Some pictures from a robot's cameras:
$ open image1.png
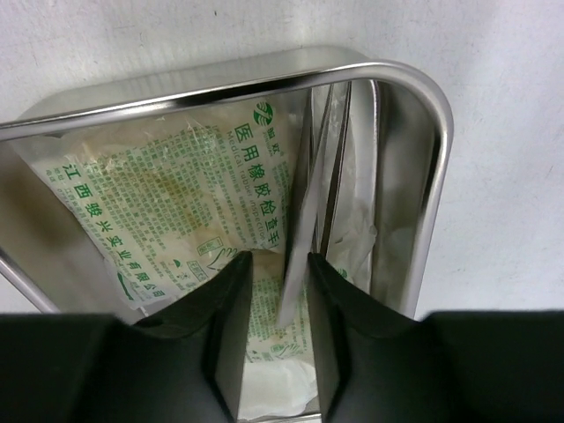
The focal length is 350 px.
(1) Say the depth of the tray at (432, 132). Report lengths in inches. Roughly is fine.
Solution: 4 inches
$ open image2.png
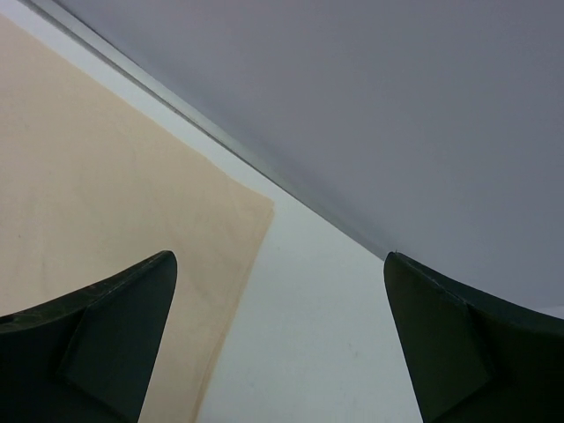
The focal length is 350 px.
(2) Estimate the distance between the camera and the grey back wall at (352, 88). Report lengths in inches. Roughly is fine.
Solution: 16 inches
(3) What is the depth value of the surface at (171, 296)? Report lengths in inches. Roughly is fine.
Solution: 6 inches
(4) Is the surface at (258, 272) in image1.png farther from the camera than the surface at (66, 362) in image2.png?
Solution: Yes
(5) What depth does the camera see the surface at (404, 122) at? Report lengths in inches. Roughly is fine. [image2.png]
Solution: 16 inches
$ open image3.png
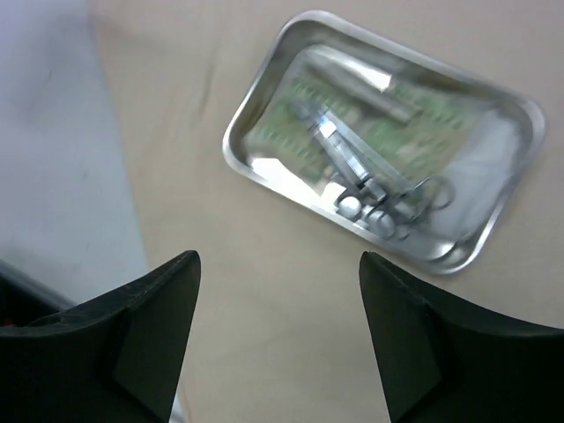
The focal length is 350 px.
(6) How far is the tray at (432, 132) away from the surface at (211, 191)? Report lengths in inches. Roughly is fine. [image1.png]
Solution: 3 inches
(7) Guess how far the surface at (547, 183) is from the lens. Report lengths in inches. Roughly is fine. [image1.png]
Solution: 7 inches
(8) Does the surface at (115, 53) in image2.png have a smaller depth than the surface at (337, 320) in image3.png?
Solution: No
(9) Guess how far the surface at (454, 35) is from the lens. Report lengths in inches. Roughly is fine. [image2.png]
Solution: 13 inches
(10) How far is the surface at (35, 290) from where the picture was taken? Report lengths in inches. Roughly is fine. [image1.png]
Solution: 5 inches
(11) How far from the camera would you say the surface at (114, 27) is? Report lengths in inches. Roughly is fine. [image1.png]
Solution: 5 inches
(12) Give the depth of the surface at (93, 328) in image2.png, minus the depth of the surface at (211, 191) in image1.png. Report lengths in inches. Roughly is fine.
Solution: -2 inches
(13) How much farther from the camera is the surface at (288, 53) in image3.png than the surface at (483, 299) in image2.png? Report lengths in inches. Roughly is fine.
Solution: 10 inches
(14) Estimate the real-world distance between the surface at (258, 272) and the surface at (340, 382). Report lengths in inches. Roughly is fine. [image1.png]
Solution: 4 inches
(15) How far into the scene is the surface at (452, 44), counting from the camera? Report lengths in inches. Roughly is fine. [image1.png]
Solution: 5 inches
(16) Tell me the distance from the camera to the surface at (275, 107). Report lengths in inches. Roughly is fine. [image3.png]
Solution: 14 inches
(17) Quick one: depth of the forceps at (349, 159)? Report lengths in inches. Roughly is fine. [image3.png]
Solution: 13 inches
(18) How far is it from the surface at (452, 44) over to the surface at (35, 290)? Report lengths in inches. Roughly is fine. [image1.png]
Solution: 7 inches
